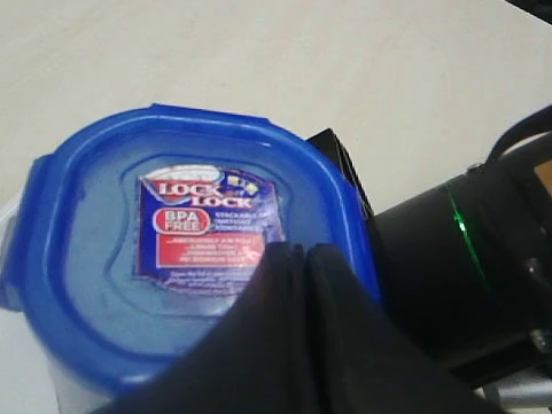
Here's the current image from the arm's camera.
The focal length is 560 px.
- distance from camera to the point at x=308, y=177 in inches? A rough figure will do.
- around 7 inches
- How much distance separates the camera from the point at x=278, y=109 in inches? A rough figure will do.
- around 16 inches
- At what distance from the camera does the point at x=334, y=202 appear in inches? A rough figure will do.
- around 6 inches
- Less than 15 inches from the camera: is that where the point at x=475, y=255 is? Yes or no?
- yes
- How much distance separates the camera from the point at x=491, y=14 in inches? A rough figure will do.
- around 23 inches
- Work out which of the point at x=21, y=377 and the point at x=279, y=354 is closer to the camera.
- the point at x=279, y=354
